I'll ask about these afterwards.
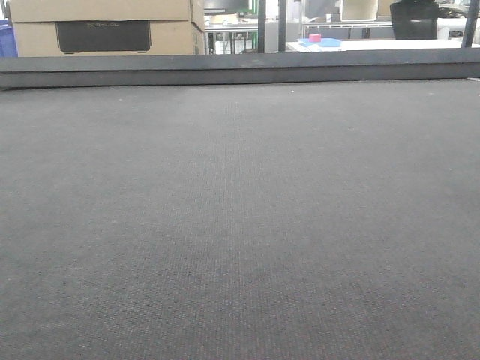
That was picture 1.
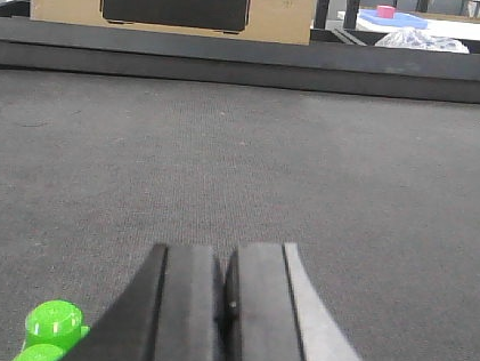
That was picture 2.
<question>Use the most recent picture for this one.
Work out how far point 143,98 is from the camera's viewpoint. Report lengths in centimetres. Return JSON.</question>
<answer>{"result_cm": 80.0}</answer>
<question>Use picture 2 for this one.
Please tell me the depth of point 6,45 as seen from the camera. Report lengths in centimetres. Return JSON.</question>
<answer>{"result_cm": 86.2}</answer>
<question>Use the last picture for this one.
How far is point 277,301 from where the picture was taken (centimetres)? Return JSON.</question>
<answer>{"result_cm": 9.3}</answer>
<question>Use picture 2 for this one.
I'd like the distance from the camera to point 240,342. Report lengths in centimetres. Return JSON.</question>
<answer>{"result_cm": 8.4}</answer>
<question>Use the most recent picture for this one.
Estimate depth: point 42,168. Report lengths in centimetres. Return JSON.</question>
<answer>{"result_cm": 55.5}</answer>
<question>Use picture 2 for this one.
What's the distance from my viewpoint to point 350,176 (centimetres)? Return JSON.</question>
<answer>{"result_cm": 61.8}</answer>
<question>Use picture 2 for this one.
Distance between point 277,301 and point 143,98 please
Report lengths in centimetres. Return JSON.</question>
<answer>{"result_cm": 73.5}</answer>
